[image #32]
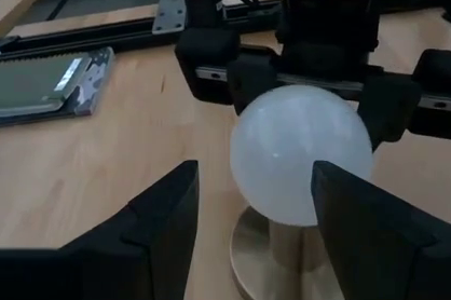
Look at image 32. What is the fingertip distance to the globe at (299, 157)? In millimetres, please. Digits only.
34
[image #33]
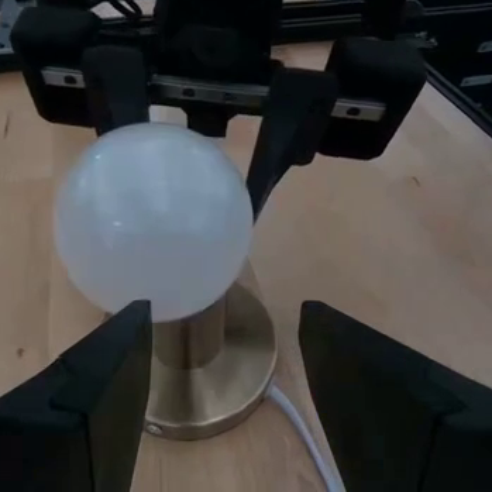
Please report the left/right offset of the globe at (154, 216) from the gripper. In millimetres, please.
19 left
